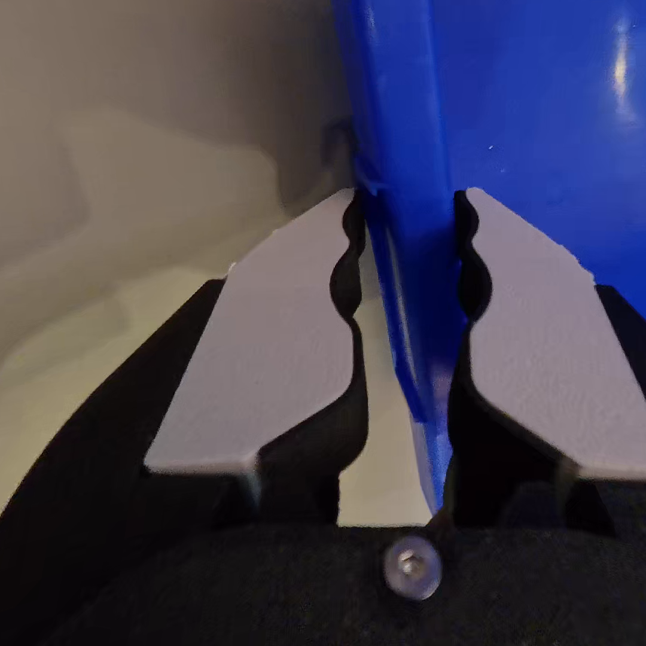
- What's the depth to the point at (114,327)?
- 17.1 cm
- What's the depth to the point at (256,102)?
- 13.4 cm
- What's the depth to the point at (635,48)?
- 13.3 cm
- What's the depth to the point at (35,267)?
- 15.5 cm
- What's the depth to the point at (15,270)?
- 15.5 cm
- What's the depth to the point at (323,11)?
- 12.2 cm
